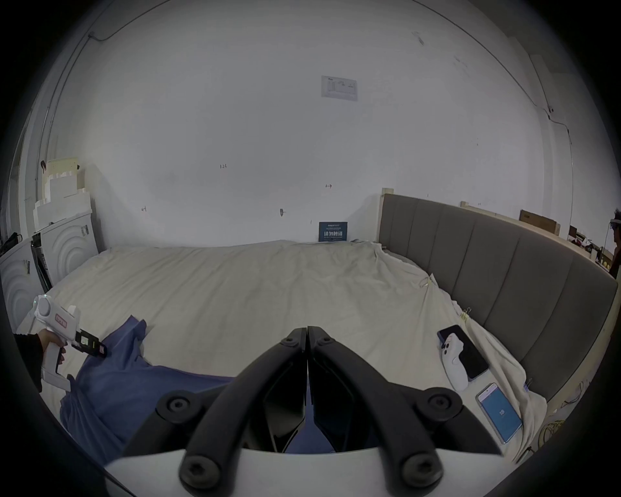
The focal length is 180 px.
[request] Do you think the surface at (x=397, y=172) or the surface at (x=226, y=145) is closer to the camera?
[reply] The surface at (x=226, y=145).
[request] In terms of depth, which comes first from the camera: the surface at (x=296, y=256) or the surface at (x=383, y=304)?
[reply] The surface at (x=383, y=304).
[request] depth from camera for the surface at (x=190, y=269)
[reply] 0.680 m.
[request] Along the viewing direction, how far away is the surface at (x=177, y=171)?
[reply] 0.864 m.
